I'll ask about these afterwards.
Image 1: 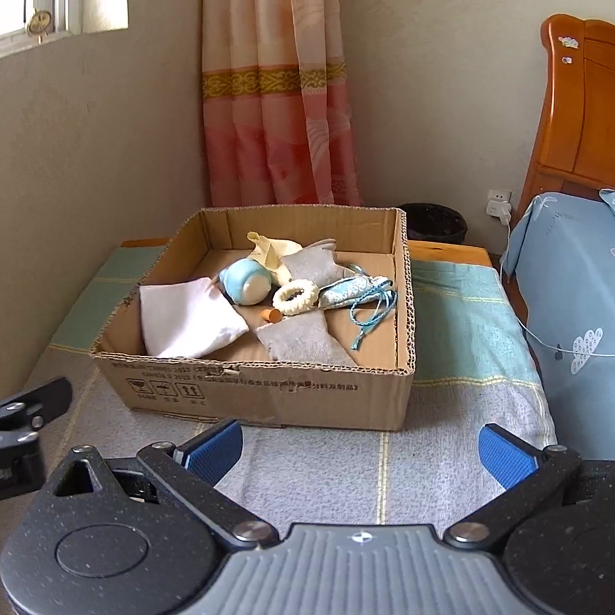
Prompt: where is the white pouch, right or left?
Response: Left

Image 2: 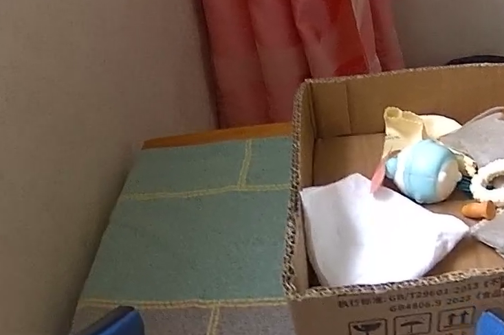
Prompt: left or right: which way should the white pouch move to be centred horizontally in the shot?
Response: Left

